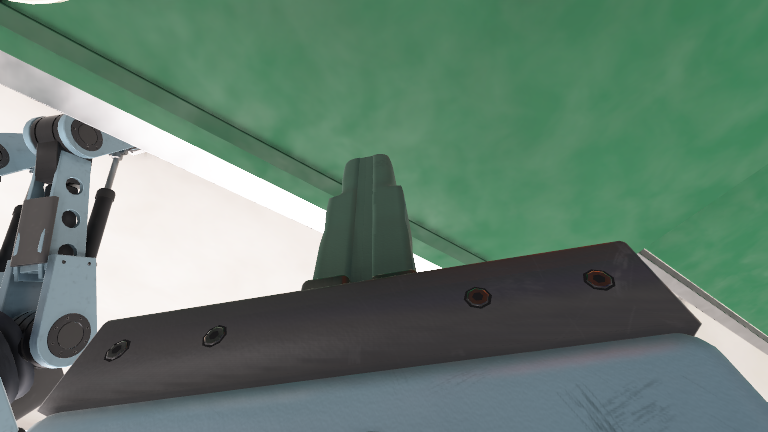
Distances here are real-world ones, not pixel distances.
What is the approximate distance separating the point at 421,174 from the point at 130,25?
22.8 cm

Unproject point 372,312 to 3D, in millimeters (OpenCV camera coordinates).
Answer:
(-2, 18, 61)

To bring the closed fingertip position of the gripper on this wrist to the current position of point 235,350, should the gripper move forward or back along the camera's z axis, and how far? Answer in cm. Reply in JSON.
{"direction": "back", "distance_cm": 9.1}

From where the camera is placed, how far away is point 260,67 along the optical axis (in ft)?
0.765

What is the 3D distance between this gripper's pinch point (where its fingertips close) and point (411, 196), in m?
0.152

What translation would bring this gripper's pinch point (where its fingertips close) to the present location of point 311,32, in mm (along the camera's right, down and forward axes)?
(-43, -104, 70)

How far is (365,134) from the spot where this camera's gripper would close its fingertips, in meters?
0.122

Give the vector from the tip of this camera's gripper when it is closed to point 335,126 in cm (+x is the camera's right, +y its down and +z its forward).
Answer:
(-3.2, -5.2, 10.8)

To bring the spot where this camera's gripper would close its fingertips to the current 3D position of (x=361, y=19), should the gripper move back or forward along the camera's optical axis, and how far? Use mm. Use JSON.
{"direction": "forward", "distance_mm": 66}

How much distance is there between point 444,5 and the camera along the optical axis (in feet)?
0.703

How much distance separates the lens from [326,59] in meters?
0.231

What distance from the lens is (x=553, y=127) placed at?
0.265 metres

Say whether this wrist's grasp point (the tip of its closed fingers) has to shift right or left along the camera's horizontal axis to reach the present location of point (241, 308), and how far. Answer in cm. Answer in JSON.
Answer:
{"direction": "left", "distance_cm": 2.4}

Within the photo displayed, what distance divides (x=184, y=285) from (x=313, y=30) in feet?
5.542

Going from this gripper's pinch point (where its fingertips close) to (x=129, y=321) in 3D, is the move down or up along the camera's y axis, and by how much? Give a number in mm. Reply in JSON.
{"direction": "down", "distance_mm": 41}

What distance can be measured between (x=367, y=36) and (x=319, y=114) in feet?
0.214

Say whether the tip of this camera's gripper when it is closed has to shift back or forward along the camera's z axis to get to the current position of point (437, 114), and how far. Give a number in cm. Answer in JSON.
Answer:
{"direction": "forward", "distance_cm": 10.5}

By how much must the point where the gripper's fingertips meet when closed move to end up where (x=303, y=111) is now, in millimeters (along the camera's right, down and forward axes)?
(-55, -61, 101)

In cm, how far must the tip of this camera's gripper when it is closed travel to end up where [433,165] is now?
14.1

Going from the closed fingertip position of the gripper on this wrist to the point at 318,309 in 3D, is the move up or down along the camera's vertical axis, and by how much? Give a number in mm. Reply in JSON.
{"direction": "down", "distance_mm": 37}
